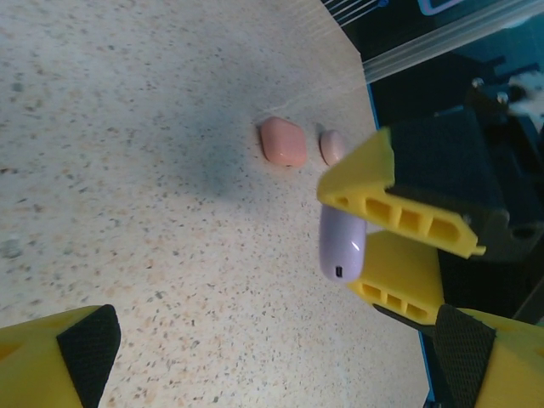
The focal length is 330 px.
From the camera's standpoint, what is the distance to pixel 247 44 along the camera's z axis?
0.32 m

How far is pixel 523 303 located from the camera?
0.396 ft

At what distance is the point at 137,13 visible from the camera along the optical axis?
0.694 ft

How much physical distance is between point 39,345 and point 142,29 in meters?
0.20

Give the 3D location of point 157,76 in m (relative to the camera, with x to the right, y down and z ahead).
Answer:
(-0.074, -0.083, 0.214)

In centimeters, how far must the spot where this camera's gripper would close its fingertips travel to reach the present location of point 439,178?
7.2

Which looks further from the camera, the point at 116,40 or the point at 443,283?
the point at 116,40

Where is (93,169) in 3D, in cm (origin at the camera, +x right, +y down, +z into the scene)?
(-8.9, -1.7, 16.4)

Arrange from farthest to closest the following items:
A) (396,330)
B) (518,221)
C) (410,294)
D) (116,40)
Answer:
1. (396,330)
2. (116,40)
3. (410,294)
4. (518,221)

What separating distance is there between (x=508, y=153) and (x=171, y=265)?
170mm

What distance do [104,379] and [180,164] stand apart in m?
0.15

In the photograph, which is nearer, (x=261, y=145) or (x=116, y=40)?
(x=116, y=40)

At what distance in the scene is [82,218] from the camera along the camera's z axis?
0.507 feet

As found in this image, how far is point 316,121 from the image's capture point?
16.89 inches

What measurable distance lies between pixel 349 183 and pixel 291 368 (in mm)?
197

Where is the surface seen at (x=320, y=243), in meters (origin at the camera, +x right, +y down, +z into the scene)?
(0.021, 0.018, 0.145)

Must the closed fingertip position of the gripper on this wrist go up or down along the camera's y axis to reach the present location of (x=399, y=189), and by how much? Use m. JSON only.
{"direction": "up", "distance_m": 0.039}

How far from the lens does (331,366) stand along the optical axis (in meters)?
0.32

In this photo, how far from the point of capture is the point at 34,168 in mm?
142

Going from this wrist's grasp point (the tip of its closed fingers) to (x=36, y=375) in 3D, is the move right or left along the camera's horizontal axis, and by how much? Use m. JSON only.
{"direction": "left", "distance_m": 0.047}

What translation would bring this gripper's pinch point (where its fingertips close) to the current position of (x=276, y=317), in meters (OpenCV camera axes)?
(0.002, 0.056, 0.170)

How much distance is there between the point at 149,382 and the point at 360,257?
0.12 m

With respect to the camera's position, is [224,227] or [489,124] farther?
[224,227]

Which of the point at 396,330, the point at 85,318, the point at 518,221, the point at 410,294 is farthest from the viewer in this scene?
the point at 396,330

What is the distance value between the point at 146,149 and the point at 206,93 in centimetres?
8.2

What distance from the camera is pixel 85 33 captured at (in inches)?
6.97

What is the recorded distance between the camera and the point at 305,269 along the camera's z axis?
0.32 meters
